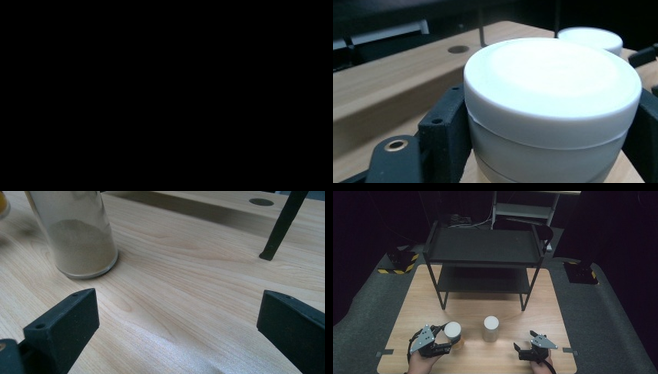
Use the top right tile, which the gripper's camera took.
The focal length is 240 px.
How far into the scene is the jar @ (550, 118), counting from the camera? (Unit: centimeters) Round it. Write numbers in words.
six centimetres
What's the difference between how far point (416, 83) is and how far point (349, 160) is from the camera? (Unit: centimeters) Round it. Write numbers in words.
thirteen centimetres
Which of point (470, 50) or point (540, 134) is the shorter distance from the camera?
point (540, 134)
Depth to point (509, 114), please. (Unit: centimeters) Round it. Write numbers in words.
six centimetres
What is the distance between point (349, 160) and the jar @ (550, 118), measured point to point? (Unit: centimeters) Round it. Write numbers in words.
twenty-six centimetres
